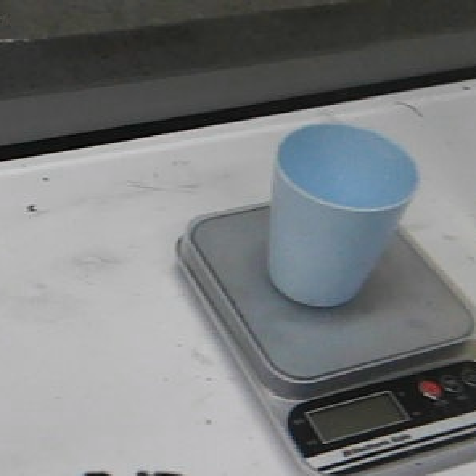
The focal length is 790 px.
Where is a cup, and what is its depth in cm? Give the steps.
Position in the image: (344, 184)
Edges: (285, 295), (366, 129)
Size in pixels = √((366 - 285)² + (295 - 129)²) = 185 px
Actual size ≈ 10.1 cm
Distance = focal length × actual size / size in pixels = 790 × 10.1 / 185 = 43.1 cm
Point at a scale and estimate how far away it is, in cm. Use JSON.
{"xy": [381, 386], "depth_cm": 44.5}
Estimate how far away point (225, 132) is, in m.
0.644
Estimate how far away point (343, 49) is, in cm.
64.7
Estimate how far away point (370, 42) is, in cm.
65.2
